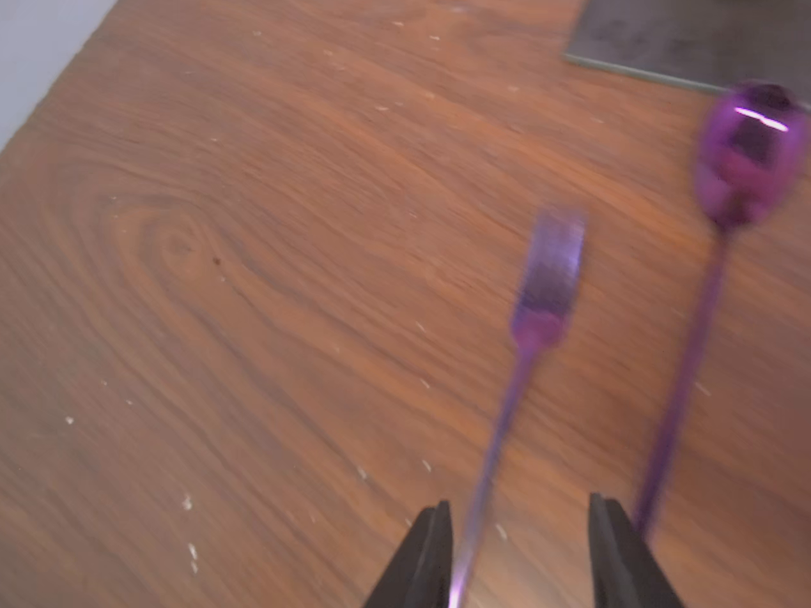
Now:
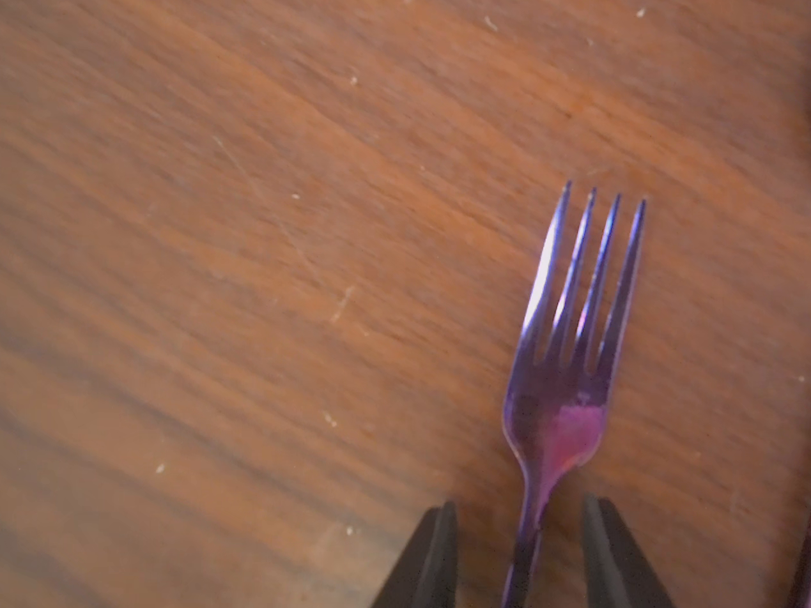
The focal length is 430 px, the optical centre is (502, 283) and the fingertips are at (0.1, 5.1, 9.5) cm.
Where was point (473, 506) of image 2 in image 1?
[490, 374]
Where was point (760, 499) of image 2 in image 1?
[649, 378]
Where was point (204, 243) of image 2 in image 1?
[368, 238]
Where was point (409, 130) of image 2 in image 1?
[472, 183]
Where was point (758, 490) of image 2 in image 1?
[648, 372]
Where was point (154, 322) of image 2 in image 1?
[340, 276]
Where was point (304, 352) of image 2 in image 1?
[411, 292]
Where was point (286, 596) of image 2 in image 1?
[391, 415]
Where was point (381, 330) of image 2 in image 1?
[450, 282]
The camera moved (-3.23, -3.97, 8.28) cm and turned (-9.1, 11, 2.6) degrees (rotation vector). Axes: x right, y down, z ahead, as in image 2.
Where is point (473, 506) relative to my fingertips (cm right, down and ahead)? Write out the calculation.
Match in image 1: (490, 374)
Lens distortion: small
Corrected for the turn = (490, 374) rotated by (9.1, -11, -2.6) degrees = (410, 308)
Parallax in y = 308 - 506 = -198 px
Pixels from centre = 308 - 283 = 25 px
Depth = (focal length * move down - pixels from centre * move ahead) / parallax = (430 * (-3.97) - 25 * 8.28) / (-198) = (-1707.1 - 207) / (-198) = -1914.1 / (-198) = 9.7 cm
Right of the camera ~ -0.7 cm
Down from the camera ~ 4.7 cm
Offset = (right, down, depth) - fingertips = (-0.7, 4.7, 9.7) - (0.1, 5.1, 9.5) = (-0.8, -0.4, 0.2) cm
Is that point where the fingertips would close? yes
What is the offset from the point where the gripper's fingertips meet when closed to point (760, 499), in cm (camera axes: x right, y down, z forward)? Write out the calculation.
Match in image 1: (649, 378)
Lens distortion: small
Corrected for the turn = (649, 378) rotated by (9.1, -11, -2.6) degrees = (562, 301)
Parallax in x = 562 - 760 = -198 px
Pixels from centre = 562 - 502 = 60 px
Depth = (focal length * move right - pixels from centre * move ahead) / parallax = (430 * (-3.23) - 60 * 8.28) / (-198) = (-1388.9 - 496.8) / (-198) = -1885.7 / (-198) = 9.5 cm
Right of the camera ~ 5.7 cm
Down from the camera ~ 4.5 cm
Offset = (right, down, depth) - fingertips = (5.7, 4.5, 9.5) - (0.1, 5.1, 9.5) = (5.6, -0.6, 0.0) cm
Is that point where the fingertips would close? no
